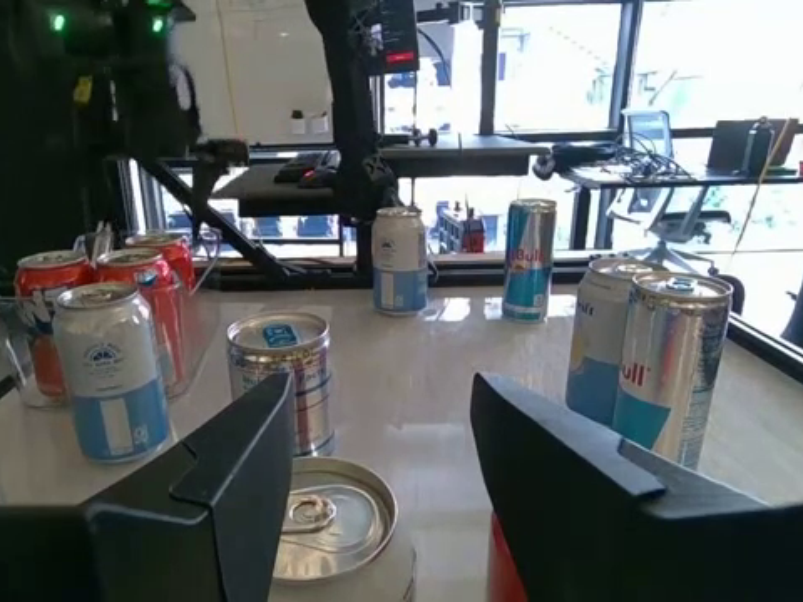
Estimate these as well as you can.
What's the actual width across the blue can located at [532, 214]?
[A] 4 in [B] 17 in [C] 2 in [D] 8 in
[C]
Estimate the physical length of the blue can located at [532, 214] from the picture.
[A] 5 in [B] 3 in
[A]
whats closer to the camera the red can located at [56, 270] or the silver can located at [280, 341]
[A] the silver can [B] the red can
[A]
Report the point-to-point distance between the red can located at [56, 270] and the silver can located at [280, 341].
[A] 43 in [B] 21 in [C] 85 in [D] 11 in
[D]
